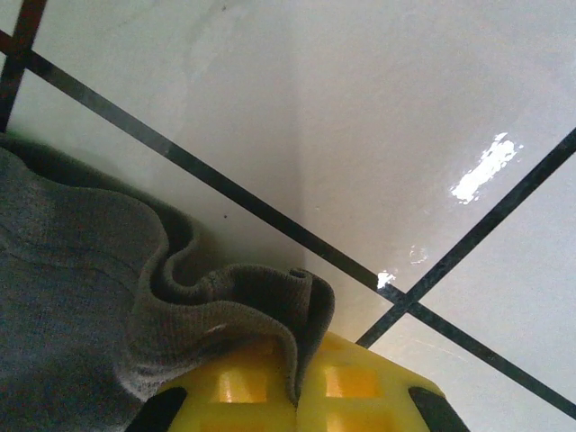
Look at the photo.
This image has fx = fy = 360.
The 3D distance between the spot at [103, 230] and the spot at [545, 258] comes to 4.0 inches.
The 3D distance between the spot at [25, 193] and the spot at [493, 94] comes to 3.9 inches.
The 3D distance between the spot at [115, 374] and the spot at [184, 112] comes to 2.8 inches.
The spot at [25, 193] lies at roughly 3.0 inches from the camera.
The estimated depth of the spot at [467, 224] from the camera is 3.1 inches.
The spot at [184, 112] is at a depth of 2.8 inches.
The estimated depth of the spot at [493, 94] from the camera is 2.6 inches.
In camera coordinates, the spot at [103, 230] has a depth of 3.2 inches.
